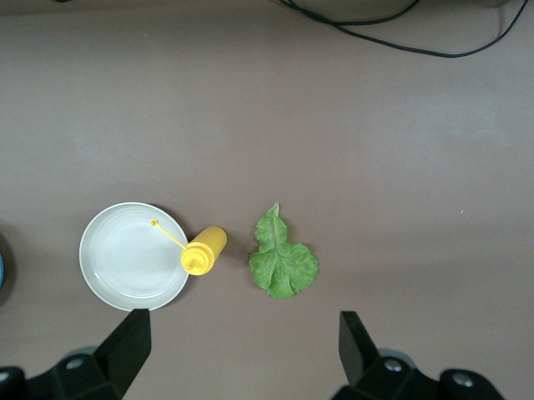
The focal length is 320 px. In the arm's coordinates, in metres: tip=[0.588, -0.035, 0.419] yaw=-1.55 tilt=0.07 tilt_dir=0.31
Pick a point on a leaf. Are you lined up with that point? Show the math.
Leaf: pixel (284, 267)
Where the gripper would land: (265, 222)
Gap right in the picture ≈ 0.034 m
Gap up in the picture ≈ -0.080 m
Picture right, in the arm's axes = (cos(yaw), sin(yaw)) = (cos(-1.55), sin(-1.55)) = (0.021, -1.000)
Picture up, in the arm's axes = (-sin(yaw), cos(yaw)) = (1.000, 0.021)
Move = gap right × picture right + gap up × picture up = 0.034 × (0.021, -1.000) + (-0.080) × (1.000, 0.021) = (-0.079, -0.036) m
Target = tip + move = (0.588, -0.035) + (-0.079, -0.036) = (0.509, -0.071) m
Length of the move = √((-0.079)² + (-0.036)²) = 0.087 m
Lined up (within 0.02 m)? 0.087 ≥ 0.02, so no
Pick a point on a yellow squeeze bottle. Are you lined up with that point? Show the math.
Yellow squeeze bottle: pixel (203, 250)
Where the gripper would land: (265, 222)
Gap right in the picture ≈ -0.081 m
Gap up in the picture ≈ -0.020 m
Picture right, in the arm's axes = (cos(yaw), sin(yaw)) = (cos(-1.55), sin(-1.55)) = (0.021, -1.000)
Picture up, in the arm's axes = (-sin(yaw), cos(yaw)) = (1.000, 0.021)
Move = gap right × picture right + gap up × picture up = -0.081 × (0.021, -1.000) + (-0.020) × (1.000, 0.021) = (-0.022, 0.081) m
Target = tip + move = (0.588, -0.035) + (-0.022, 0.081) = (0.566, 0.046) m
Length of the move = √((-0.022)² + 0.081²) = 0.084 m
Lined up (within 0.02 m)? 0.084 ≥ 0.02, so no
